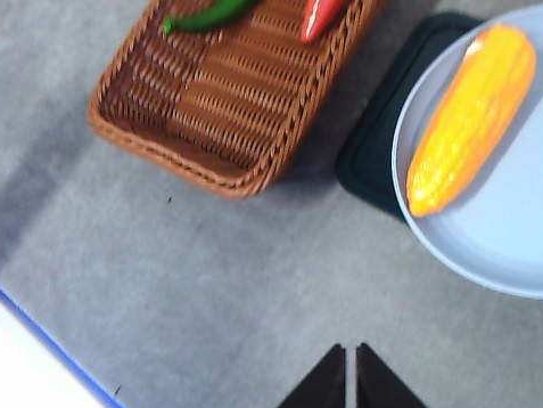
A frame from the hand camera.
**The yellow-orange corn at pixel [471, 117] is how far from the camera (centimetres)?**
32.2cm.

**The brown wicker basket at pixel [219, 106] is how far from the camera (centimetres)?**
44.1cm.

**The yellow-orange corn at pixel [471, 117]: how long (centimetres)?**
13.4cm.

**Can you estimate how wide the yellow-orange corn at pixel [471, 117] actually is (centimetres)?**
4.6cm.

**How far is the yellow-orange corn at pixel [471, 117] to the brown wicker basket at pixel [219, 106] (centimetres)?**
22.6cm.

